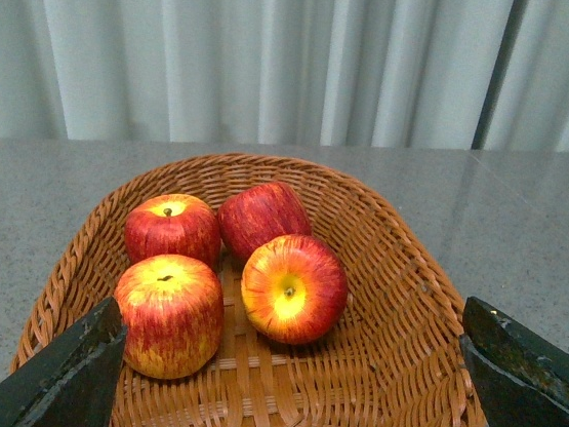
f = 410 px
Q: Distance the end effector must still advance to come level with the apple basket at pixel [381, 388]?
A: 8.3 cm from the fingertips.
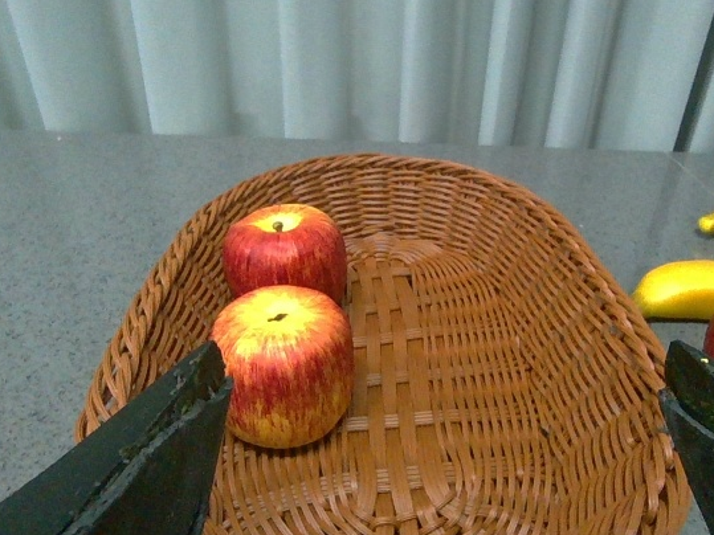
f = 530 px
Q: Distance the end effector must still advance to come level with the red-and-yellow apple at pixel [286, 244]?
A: 16.9 cm from the fingertips.
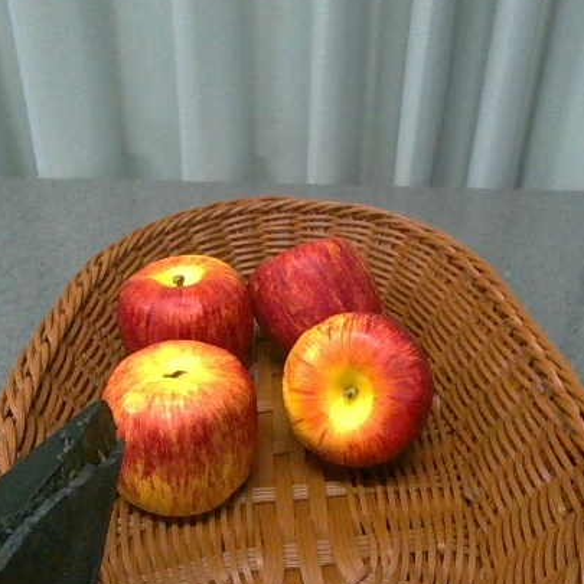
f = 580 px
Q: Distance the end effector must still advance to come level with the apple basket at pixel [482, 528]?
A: 8.2 cm from the fingertips.
